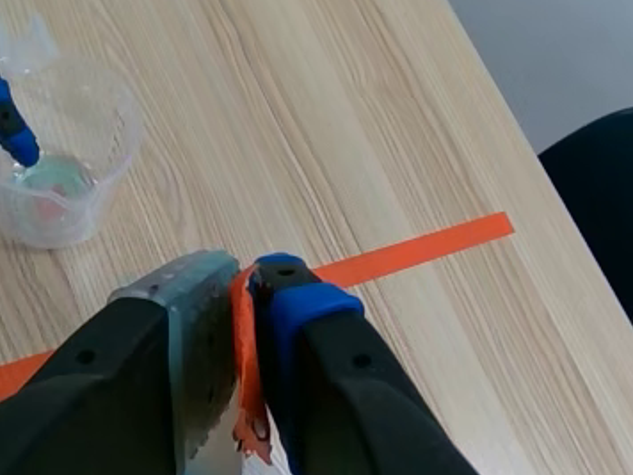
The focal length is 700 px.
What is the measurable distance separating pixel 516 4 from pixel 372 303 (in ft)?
2.346

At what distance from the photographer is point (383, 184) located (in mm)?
533

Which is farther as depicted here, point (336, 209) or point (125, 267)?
point (336, 209)

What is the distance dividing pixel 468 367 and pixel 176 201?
0.761 feet

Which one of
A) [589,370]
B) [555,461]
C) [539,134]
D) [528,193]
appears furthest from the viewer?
[539,134]

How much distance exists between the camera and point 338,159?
530 millimetres

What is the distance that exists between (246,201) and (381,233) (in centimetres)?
10.2

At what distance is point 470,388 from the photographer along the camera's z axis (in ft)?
1.575

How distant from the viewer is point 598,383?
51.7cm

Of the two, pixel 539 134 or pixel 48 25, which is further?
pixel 539 134

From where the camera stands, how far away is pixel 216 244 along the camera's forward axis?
1.526 ft

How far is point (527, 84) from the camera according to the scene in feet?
3.723

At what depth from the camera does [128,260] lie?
1.445ft

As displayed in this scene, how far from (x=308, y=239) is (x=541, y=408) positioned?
20.5 centimetres

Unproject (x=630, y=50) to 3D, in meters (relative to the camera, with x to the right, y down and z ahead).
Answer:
(0.455, -0.271, 1.016)

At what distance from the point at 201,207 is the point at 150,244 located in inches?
1.81

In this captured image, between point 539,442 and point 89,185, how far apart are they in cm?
35.1

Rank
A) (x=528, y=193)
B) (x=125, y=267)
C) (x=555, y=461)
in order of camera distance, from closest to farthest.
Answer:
(x=125, y=267), (x=555, y=461), (x=528, y=193)

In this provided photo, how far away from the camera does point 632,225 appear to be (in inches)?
24.06

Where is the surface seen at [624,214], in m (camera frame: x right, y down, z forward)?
(0.272, -0.020, 0.613)

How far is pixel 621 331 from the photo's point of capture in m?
0.546

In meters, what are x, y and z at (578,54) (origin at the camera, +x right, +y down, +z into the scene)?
(0.395, -0.275, 1.055)
